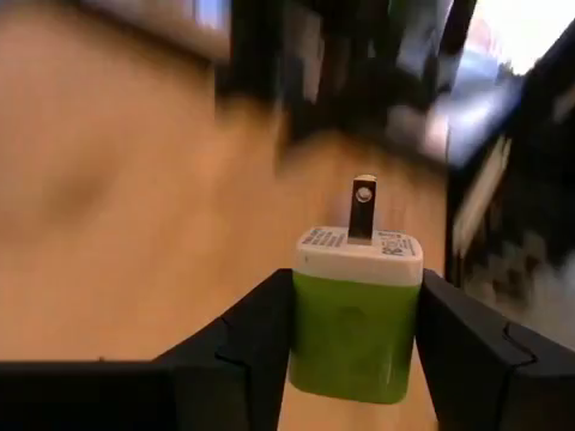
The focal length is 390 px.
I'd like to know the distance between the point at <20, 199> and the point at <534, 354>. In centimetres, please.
approximately 48.9cm
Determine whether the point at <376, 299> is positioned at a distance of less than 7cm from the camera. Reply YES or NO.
NO
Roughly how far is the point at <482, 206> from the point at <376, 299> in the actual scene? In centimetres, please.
approximately 52.7cm
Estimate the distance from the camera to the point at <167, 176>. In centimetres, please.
approximately 49.6cm
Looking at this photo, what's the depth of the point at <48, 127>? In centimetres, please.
approximately 49.2cm
